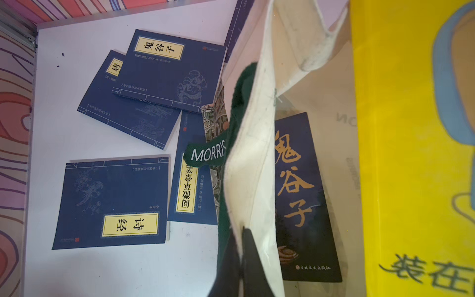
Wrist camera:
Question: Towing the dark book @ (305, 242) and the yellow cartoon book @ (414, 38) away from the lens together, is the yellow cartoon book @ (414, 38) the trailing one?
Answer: yes

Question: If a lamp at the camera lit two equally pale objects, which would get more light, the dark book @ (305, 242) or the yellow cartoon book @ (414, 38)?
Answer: the yellow cartoon book

